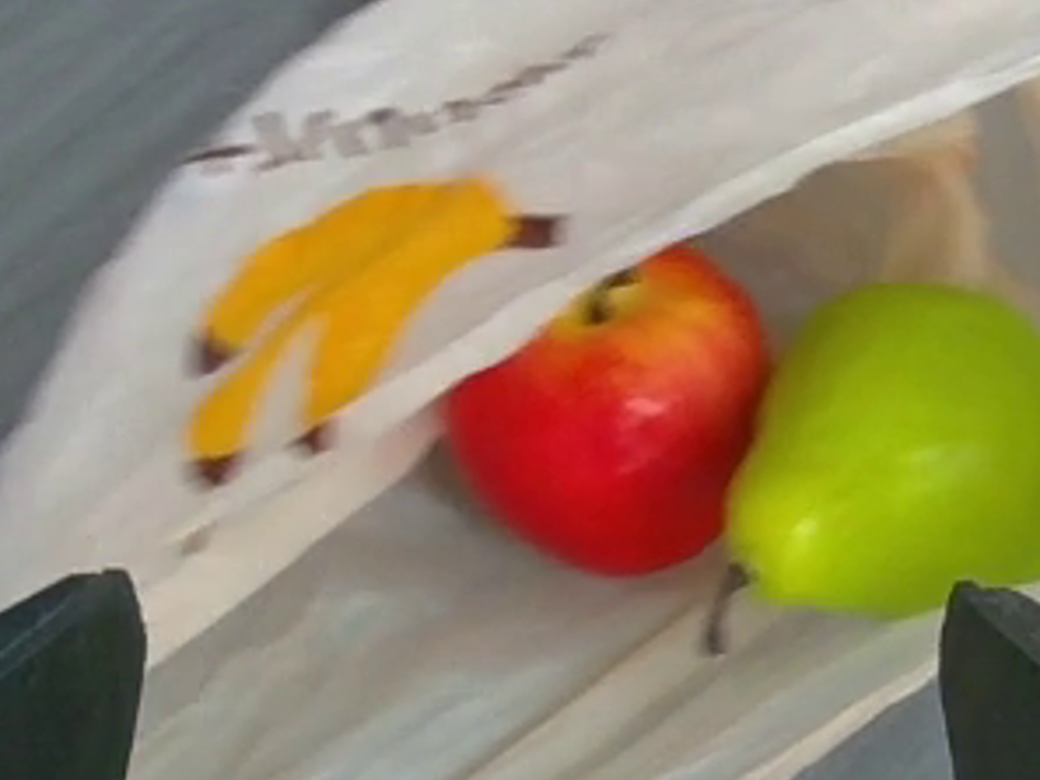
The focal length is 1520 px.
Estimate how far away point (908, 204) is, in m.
0.329
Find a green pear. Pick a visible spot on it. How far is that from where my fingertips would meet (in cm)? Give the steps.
Where the fingertips would meet: at (531, 614), depth ≈ 14.9 cm
Green pear: at (908, 491), depth ≈ 28.9 cm
Ahead = object depth − fingertip depth = 28.9 − 14.9 = 14.0 cm
Right of the fingertips ≈ 6.9 cm
Down from the fingertips ≈ -0.6 cm
Total distance = √(ahead² + right² + down²) = √(14.0² + 6.9² + (-0.6)²) = 15.6 cm
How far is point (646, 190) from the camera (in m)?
0.210
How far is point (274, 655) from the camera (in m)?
0.365
